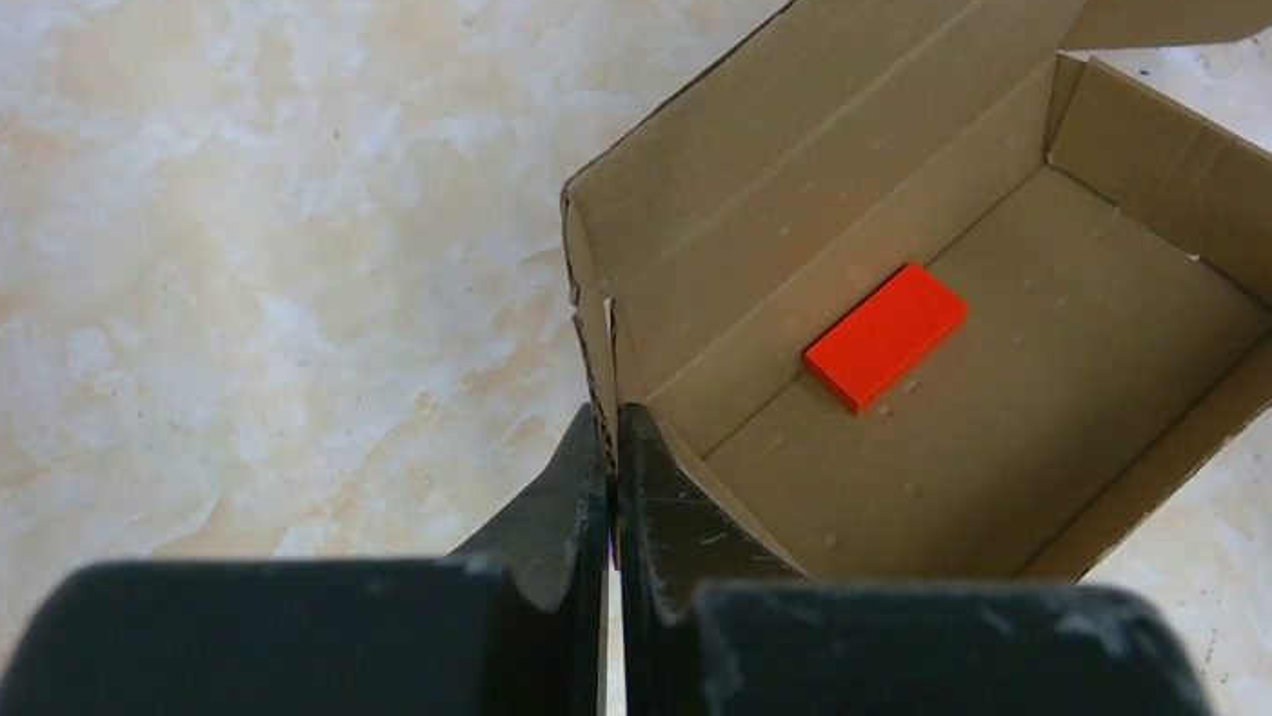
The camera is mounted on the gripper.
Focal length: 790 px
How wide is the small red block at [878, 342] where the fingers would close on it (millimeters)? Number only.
26
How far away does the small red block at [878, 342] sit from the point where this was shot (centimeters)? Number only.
25.6
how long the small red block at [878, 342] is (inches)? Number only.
2.1
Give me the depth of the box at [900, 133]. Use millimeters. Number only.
196
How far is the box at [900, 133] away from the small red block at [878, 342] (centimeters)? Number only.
8.2
